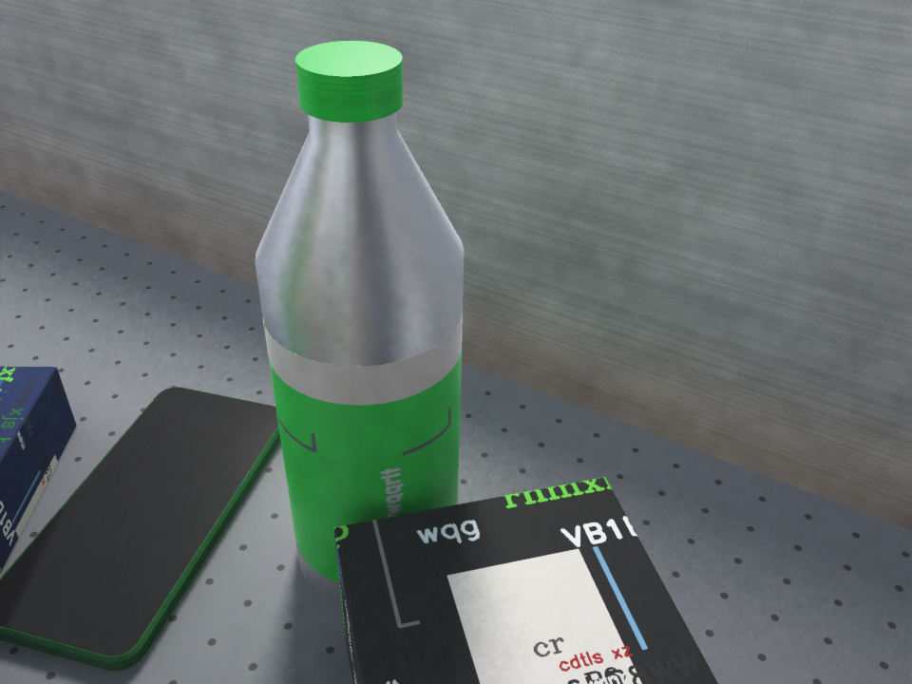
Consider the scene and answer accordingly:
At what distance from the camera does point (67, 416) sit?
1.350 ft

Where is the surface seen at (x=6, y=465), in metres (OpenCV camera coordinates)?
(-0.187, 0.052, 0.354)

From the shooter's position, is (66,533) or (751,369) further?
(751,369)

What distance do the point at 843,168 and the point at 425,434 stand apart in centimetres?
23.0

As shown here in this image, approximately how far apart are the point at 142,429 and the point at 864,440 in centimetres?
36.6

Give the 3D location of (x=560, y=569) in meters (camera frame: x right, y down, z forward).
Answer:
(0.034, 0.074, 0.275)

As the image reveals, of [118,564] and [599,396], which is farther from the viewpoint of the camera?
[599,396]

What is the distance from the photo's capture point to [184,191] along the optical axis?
62.3cm

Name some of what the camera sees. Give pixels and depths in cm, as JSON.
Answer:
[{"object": "phone", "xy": [137, 529], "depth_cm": 36.0}]

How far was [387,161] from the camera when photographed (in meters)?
0.247

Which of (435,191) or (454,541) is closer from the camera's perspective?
(454,541)

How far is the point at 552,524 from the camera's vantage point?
290 millimetres

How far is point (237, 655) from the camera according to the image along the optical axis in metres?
0.323

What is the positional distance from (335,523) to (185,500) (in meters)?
0.098

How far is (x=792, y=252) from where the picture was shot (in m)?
0.410

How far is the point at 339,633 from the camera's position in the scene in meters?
0.331

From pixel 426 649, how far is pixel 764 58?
0.285 m

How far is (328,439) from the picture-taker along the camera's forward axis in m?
0.285
